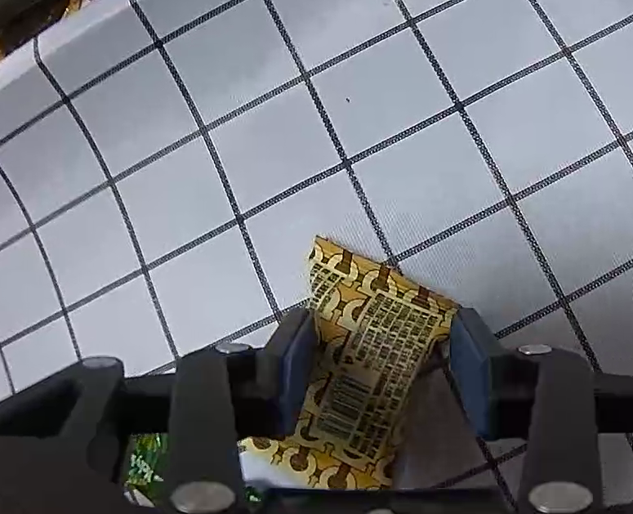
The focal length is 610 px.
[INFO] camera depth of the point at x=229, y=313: 20.4 centimeters
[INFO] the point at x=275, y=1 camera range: 19.8 centimeters
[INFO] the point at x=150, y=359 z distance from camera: 21.1 centimeters
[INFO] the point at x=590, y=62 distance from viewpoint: 17.8 centimeters
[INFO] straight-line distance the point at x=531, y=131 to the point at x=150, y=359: 15.1 centimeters
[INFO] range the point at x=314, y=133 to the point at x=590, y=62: 9.6 centimeters
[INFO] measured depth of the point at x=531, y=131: 18.2 centimeters
